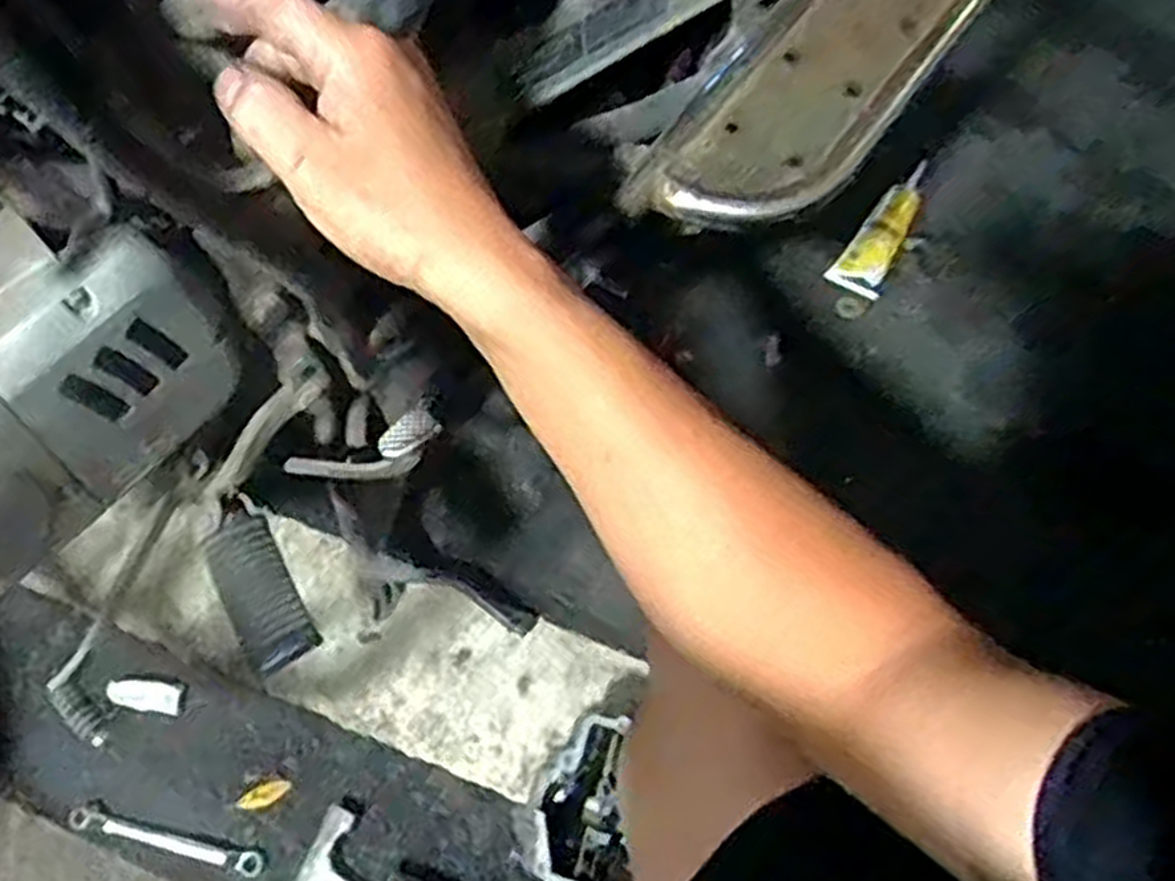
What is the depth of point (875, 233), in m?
1.119
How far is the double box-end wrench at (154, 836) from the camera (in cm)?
79.6
